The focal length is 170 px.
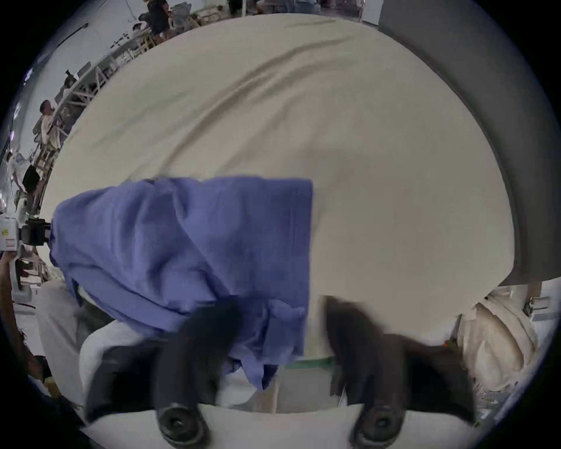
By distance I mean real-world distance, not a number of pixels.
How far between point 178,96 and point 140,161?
0.433ft

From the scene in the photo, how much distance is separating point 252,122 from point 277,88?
73mm

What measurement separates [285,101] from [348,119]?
0.259 feet

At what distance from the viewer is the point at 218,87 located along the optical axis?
0.180m

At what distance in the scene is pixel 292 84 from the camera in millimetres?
176

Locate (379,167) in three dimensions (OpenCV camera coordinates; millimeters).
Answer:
(109, -63, 154)

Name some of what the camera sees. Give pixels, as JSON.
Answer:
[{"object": "shirt", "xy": [181, 243]}]

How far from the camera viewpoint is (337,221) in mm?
151

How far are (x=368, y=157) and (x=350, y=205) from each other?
61 millimetres

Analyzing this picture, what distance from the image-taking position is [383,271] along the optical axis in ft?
0.465

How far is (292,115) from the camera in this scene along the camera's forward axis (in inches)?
6.37

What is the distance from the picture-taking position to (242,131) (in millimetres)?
164

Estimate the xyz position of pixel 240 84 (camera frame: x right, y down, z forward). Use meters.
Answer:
(-0.057, -0.200, 0.178)

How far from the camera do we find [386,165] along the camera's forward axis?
154 millimetres

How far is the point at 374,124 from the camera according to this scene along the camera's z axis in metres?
0.162
